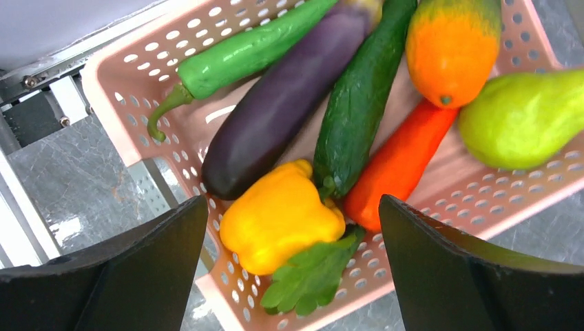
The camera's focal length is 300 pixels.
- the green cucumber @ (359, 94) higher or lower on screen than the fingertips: Higher
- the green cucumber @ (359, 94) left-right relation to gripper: Right
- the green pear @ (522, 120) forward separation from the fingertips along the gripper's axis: 65 millimetres
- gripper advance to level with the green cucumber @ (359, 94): 93 millimetres
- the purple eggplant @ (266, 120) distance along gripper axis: 78 millimetres
